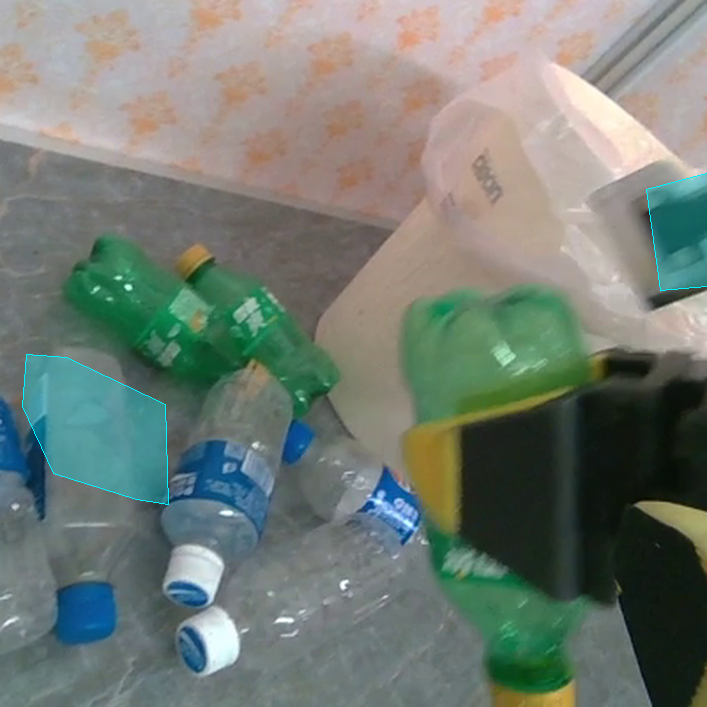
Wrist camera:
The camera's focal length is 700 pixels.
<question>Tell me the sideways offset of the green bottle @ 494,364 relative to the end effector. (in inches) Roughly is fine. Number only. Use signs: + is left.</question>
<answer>-3</answer>
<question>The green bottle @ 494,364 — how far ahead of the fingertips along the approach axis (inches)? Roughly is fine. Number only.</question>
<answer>5</answer>
